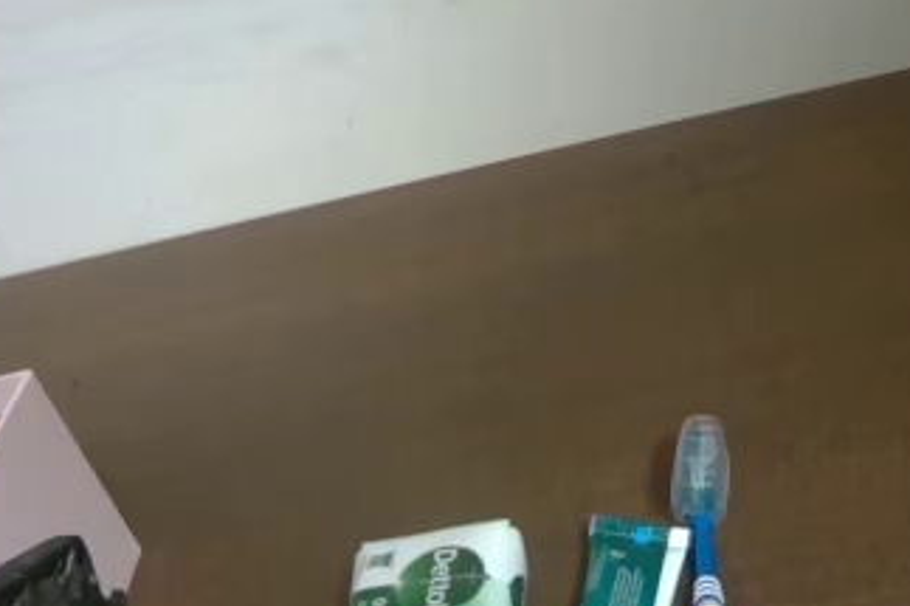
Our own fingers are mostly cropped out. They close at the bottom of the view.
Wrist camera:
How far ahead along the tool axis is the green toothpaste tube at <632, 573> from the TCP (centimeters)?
About 15.0 centimeters
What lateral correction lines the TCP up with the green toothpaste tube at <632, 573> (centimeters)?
Right: 2.9 centimeters
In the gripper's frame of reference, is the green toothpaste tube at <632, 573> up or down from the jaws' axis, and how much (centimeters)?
Down: 14.2 centimeters
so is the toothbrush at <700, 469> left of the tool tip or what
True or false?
False
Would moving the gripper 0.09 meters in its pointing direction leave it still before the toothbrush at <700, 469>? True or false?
True
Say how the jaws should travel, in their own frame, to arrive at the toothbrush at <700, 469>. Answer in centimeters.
Right: 5.4 centimeters, then down: 12.6 centimeters, then forward: 18.1 centimeters
